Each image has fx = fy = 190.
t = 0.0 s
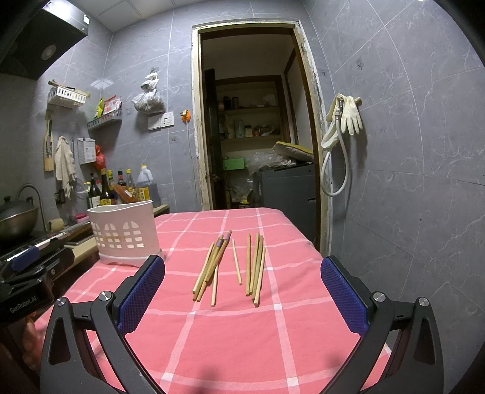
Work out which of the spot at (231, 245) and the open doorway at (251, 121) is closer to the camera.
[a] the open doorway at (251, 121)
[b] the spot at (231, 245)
[b] the spot at (231, 245)
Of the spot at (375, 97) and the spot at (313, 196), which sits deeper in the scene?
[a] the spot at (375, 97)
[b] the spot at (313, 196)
[b] the spot at (313, 196)
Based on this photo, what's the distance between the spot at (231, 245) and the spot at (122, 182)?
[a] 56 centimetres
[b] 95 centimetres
[b] 95 centimetres
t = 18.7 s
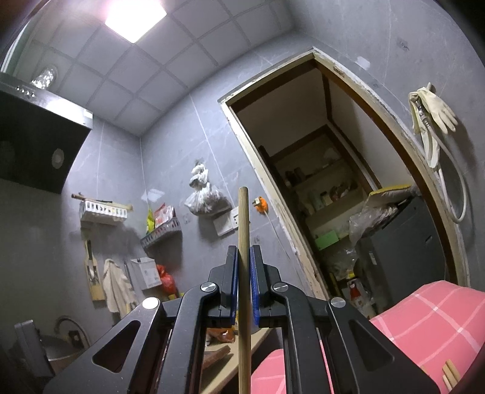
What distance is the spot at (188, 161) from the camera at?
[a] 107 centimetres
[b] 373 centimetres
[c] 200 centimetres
[a] 107 centimetres
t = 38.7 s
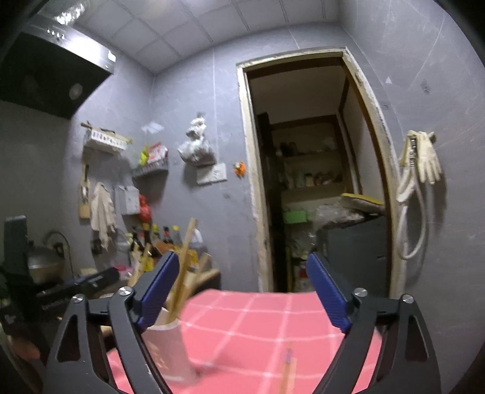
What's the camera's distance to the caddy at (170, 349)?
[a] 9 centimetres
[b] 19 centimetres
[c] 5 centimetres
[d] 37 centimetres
[b] 19 centimetres
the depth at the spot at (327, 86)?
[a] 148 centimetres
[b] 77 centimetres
[a] 148 centimetres
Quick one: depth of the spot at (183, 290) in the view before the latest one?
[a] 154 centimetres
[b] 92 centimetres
[b] 92 centimetres
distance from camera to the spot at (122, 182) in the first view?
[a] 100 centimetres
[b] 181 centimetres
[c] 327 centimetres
[a] 100 centimetres
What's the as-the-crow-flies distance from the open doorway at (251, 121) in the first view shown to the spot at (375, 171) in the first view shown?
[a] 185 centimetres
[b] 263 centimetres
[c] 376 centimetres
[a] 185 centimetres
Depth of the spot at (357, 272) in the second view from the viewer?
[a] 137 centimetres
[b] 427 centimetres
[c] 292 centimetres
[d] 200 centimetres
[a] 137 centimetres
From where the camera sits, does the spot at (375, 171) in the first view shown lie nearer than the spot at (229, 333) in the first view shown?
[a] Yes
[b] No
[b] No
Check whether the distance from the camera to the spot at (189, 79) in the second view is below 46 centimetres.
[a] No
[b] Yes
[a] No
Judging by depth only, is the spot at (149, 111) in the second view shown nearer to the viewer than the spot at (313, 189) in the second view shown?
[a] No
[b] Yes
[b] Yes
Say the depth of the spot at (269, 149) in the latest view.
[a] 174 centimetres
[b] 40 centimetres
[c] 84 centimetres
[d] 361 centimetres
[a] 174 centimetres
